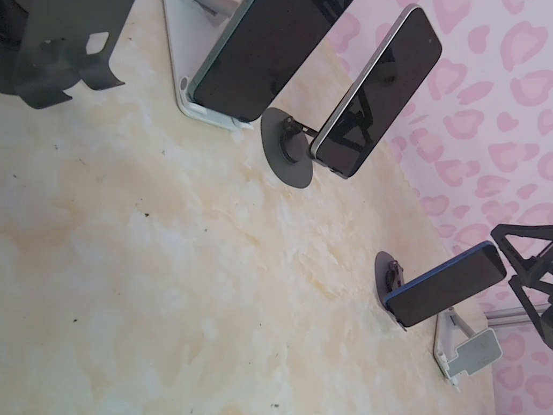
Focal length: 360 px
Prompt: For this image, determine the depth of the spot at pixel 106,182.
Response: Approximately 0.239 m

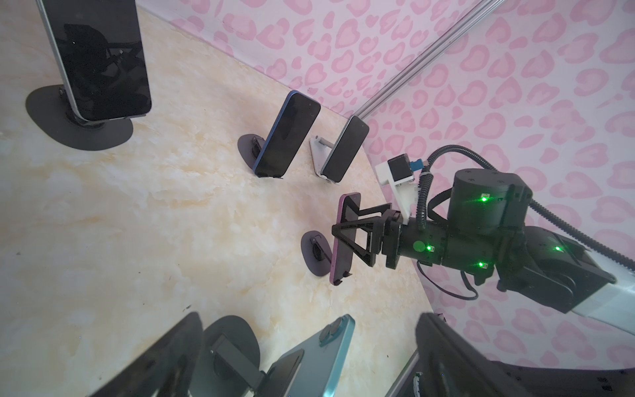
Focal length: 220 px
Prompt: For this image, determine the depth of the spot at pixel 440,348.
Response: Approximately 0.080 m

